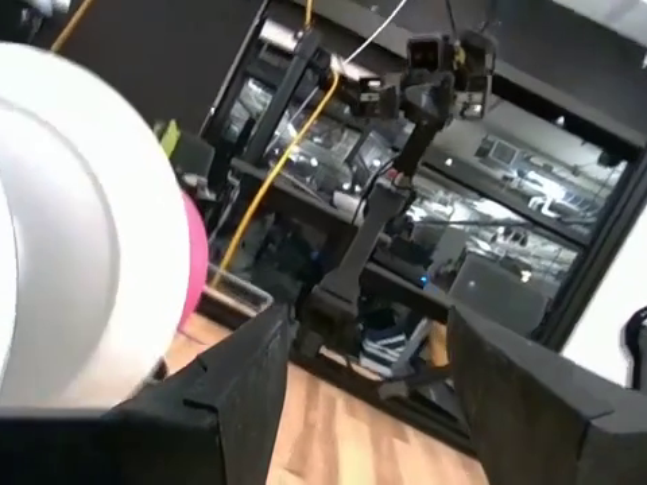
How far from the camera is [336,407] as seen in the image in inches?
26.00

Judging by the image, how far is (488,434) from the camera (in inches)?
3.20

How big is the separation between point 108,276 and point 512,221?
3.528 metres

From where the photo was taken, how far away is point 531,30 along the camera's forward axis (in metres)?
2.889

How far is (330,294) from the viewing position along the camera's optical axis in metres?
0.764

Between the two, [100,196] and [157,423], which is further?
[100,196]

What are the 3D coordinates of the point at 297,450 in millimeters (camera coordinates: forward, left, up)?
(480, 29, -231)

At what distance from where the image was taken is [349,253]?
30.85 inches

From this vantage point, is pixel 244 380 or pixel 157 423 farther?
pixel 244 380

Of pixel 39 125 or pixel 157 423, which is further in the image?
pixel 39 125

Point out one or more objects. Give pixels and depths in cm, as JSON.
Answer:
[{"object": "white plate", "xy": [33, 214], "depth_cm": 22.0}]

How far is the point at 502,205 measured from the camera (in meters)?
3.358

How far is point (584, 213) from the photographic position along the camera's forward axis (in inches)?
129.47

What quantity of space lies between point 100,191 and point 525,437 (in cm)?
21.7

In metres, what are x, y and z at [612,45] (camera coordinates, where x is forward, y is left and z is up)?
(2.863, -1.896, 1.295)

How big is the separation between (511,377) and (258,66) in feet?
10.103

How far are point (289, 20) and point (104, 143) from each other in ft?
9.745

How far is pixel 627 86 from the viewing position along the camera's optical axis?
2877 mm
